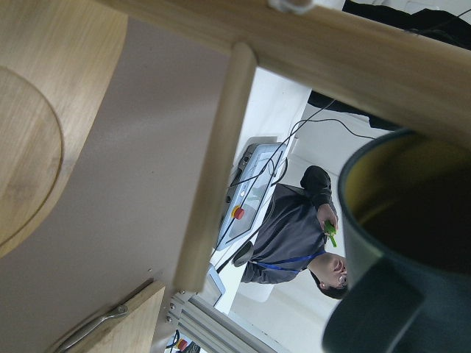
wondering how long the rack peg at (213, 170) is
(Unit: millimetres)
Roughly 85 millimetres at its longest.
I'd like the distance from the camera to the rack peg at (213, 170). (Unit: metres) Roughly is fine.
0.11 metres from the camera.
